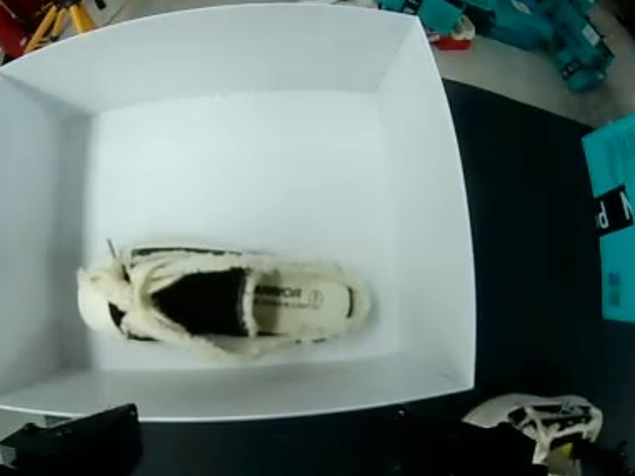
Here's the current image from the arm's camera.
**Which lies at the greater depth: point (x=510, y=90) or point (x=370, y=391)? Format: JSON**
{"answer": "point (x=510, y=90)"}

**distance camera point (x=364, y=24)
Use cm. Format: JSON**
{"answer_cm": 25.8}

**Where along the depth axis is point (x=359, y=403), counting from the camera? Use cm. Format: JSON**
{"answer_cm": 20.8}

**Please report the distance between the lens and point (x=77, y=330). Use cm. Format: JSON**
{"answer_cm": 29.7}

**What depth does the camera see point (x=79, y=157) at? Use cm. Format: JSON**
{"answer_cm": 32.2}

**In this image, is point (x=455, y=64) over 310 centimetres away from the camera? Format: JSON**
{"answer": false}

